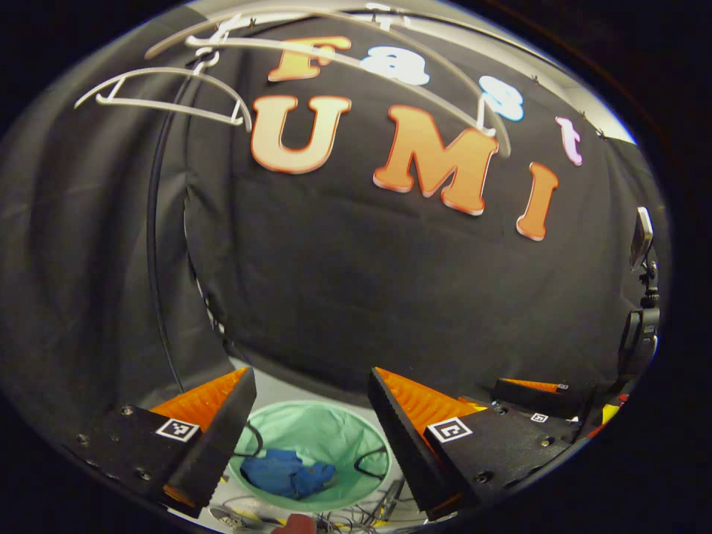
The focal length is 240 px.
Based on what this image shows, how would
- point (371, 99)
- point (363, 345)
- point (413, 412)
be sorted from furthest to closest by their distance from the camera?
point (363, 345) > point (371, 99) > point (413, 412)

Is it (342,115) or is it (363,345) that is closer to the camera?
(342,115)

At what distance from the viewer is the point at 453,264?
645 mm

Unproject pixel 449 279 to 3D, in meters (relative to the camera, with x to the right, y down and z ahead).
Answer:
(0.274, 0.039, 0.658)

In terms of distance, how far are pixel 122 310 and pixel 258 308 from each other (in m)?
0.470

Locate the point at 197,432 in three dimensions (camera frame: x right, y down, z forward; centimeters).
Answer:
(-5.6, 7.3, 5.3)

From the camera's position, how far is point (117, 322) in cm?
37.8

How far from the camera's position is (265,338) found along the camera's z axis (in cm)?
80.1

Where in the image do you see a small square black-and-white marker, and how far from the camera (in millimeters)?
[176, 429], 48 millimeters

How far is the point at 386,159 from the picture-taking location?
1.949 ft

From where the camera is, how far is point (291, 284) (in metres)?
0.724

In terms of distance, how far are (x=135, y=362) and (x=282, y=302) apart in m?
0.543

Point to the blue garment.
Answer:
(285, 473)

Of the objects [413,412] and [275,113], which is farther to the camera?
[275,113]

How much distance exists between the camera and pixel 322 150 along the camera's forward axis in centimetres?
61.0

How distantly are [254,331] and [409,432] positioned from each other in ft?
2.798

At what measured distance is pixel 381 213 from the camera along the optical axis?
0.634 meters

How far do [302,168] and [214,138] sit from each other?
369mm

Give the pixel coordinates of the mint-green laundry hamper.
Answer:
(316,434)

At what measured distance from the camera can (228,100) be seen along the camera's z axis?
53.6 cm
